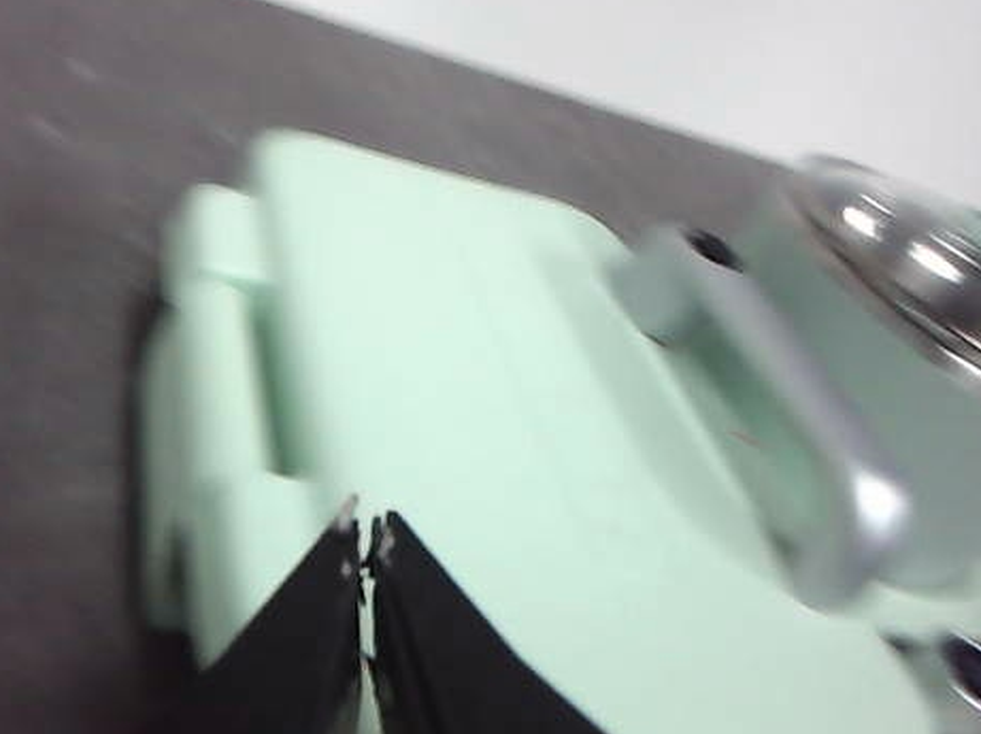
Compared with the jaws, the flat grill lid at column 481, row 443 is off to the right.
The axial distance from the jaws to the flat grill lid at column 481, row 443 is 5.0in.
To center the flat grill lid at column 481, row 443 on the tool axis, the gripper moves 1.2in to the right and 2.1in down.
